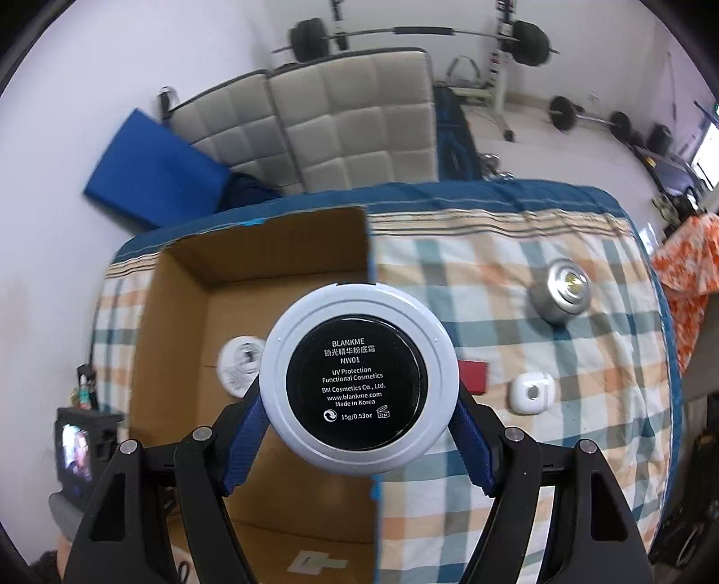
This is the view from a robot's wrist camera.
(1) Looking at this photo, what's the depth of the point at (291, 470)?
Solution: Somewhere near 0.265 m.
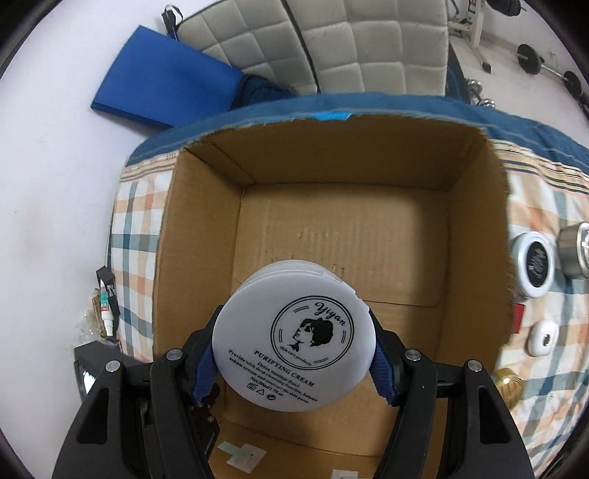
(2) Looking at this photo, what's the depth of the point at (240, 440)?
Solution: Somewhere near 0.210 m.
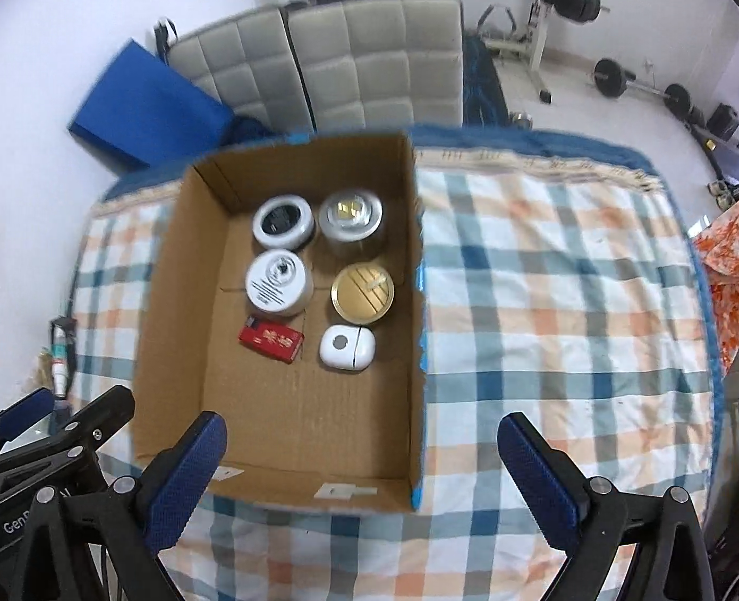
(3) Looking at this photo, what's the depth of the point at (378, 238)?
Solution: Somewhere near 0.346 m.
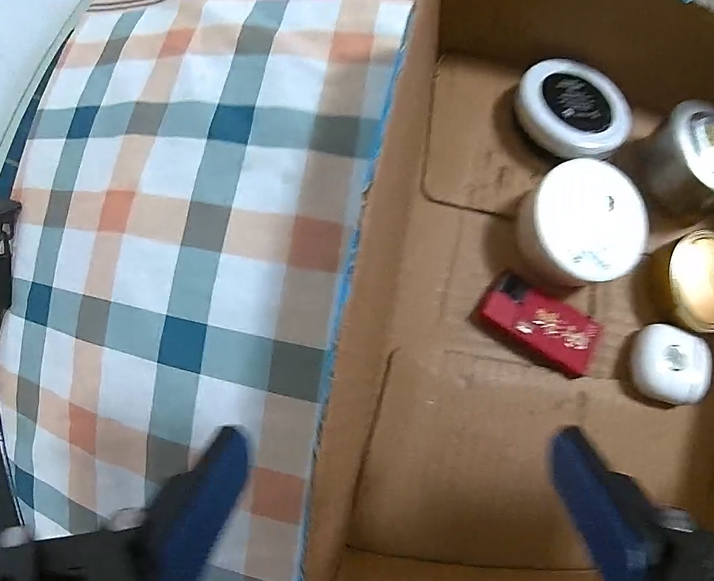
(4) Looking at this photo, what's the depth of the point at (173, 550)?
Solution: Somewhere near 0.066 m.
